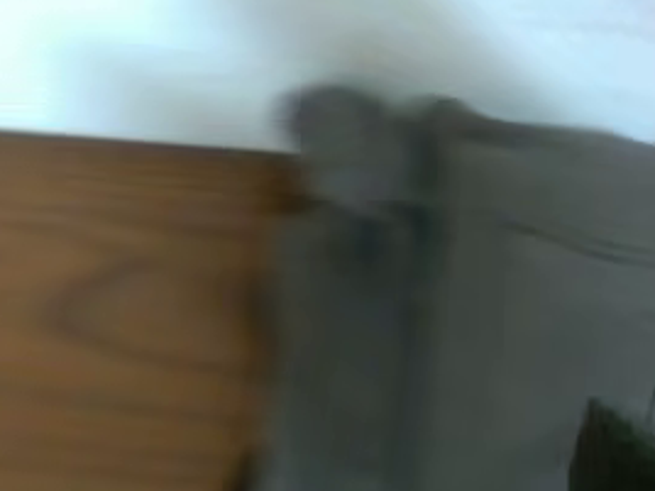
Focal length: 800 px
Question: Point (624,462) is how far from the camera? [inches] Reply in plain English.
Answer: Along the camera's viewing axis, point (624,462) is 3.6 in out.

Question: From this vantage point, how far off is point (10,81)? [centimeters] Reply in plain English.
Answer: In this image, the depth of point (10,81) is roughly 33.6 cm.

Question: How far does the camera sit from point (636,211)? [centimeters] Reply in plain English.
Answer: Point (636,211) appears at a camera distance of 33.1 cm.

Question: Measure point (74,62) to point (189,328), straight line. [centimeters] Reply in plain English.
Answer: The actual distance between point (74,62) and point (189,328) is close to 12.7 cm.

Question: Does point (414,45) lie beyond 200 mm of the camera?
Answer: Yes

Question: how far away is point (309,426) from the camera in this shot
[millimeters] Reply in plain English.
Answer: The depth of point (309,426) is 308 mm.

